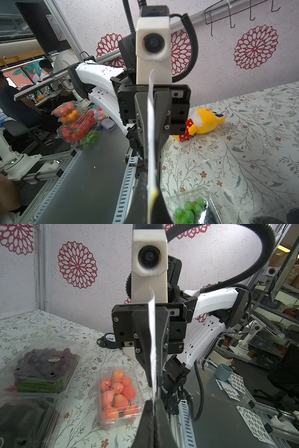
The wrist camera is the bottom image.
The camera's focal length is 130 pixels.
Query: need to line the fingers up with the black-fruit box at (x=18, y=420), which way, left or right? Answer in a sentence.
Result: To center on the black-fruit box at (x=18, y=420), the arm must translate left.
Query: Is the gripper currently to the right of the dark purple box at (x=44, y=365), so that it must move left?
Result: yes
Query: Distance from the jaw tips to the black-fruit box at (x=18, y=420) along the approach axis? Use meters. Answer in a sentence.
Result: Moving straight along its axis, the tool tip reaches the level of the black-fruit box at (x=18, y=420) after 0.081 meters.
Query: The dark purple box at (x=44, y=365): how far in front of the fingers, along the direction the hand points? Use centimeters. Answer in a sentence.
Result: To be level with the dark purple box at (x=44, y=365), the gripper must still advance 20.2 centimeters.
